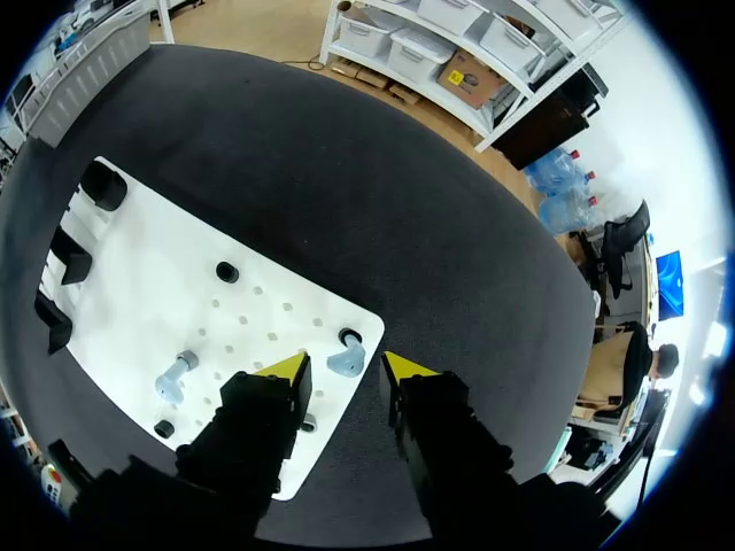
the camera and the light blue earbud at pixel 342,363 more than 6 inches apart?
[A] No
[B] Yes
A
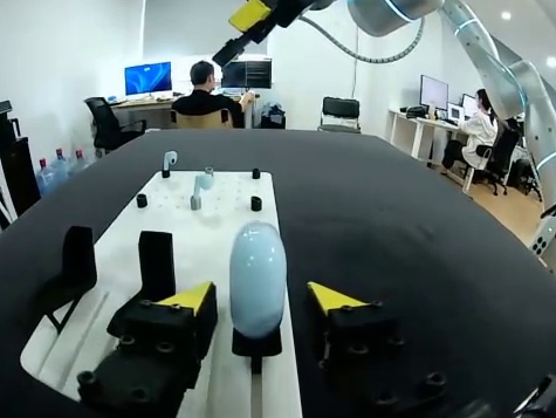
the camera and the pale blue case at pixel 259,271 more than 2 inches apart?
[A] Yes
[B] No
A
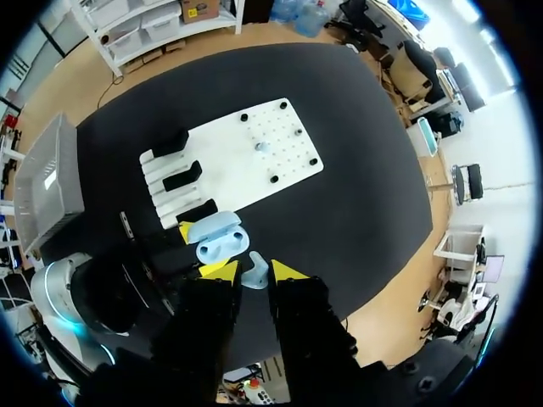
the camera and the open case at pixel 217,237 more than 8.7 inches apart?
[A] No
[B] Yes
A
